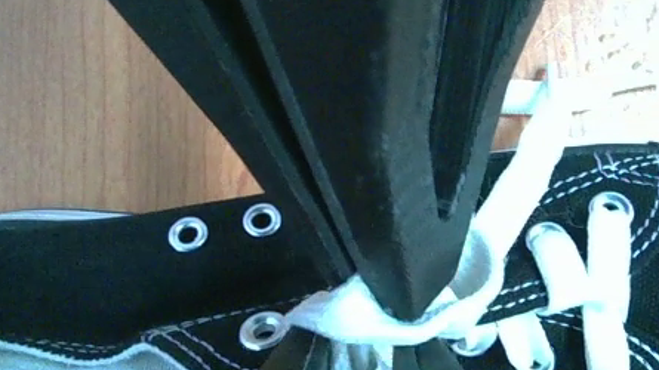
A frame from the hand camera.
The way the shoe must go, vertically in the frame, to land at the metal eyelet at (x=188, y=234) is up.
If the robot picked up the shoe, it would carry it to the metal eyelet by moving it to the right in the frame.
